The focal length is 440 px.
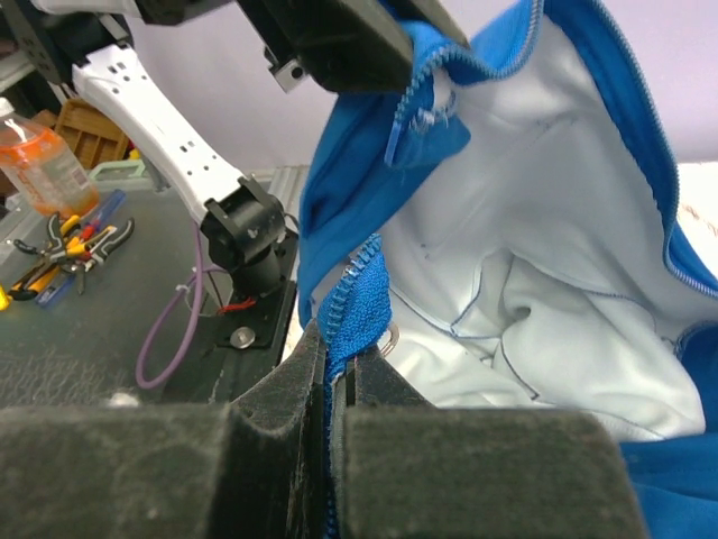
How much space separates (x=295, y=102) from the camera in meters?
0.705

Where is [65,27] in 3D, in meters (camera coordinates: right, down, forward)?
(-0.285, -0.235, 0.417)

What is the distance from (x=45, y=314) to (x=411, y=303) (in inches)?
20.94

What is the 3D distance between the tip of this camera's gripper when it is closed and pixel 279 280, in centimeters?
43.7

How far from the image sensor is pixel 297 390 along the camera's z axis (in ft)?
0.286

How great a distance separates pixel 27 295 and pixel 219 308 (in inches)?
12.02

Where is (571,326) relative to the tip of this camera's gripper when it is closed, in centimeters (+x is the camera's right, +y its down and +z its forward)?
(18.4, 2.6, 22.3)

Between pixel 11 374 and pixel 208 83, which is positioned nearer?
pixel 11 374

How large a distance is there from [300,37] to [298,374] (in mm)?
154

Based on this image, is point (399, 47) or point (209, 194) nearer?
point (399, 47)

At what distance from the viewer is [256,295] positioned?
1.835ft

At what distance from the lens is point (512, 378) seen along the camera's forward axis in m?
0.399

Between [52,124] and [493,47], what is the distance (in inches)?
96.52

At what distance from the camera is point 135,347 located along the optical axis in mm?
541

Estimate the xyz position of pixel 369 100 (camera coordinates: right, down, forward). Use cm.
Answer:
(0.3, -7.2, 18.3)

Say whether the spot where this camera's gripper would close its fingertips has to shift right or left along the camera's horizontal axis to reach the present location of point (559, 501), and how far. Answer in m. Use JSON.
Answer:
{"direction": "right", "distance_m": 0.019}

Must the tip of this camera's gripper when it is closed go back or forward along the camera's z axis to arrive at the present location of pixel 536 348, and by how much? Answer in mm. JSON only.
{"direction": "forward", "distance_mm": 240}

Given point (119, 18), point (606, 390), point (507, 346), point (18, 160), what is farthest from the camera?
point (18, 160)

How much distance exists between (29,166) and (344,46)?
71.5cm

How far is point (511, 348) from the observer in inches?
15.74

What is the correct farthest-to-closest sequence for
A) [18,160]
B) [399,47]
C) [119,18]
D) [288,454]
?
[18,160] > [119,18] > [399,47] > [288,454]

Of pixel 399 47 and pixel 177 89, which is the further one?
pixel 177 89

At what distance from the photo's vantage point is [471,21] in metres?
0.594

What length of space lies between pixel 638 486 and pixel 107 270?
2.448 ft

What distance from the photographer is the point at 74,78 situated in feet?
1.431

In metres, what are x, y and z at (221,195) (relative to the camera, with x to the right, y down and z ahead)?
(-0.152, -0.083, 0.473)

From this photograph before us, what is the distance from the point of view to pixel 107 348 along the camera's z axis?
546 millimetres
